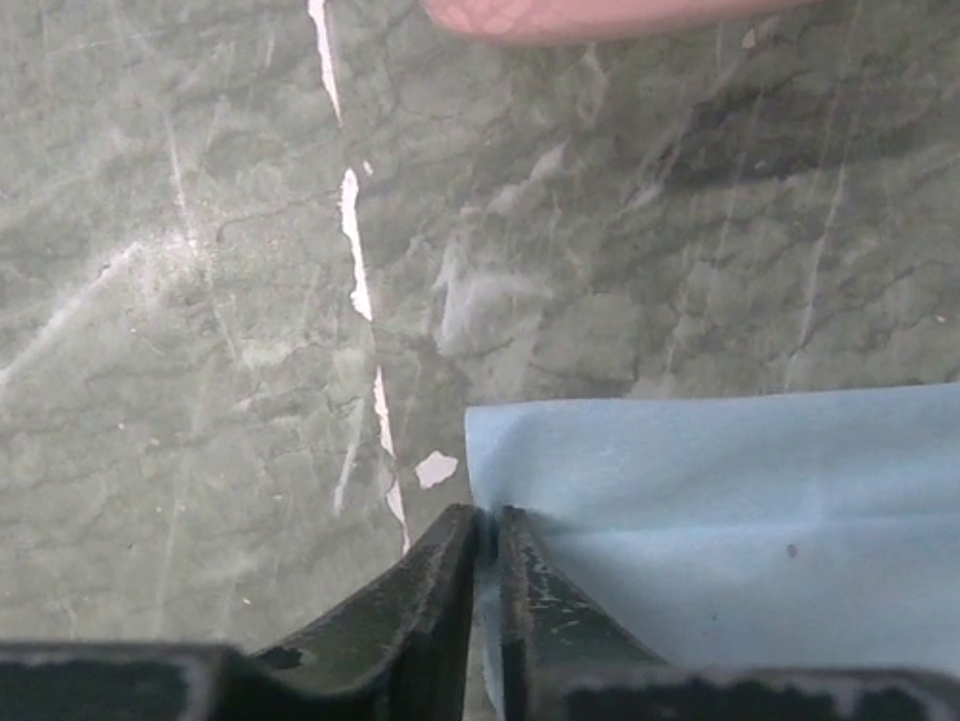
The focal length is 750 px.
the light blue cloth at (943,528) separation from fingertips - 3 in
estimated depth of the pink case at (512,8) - 4 in
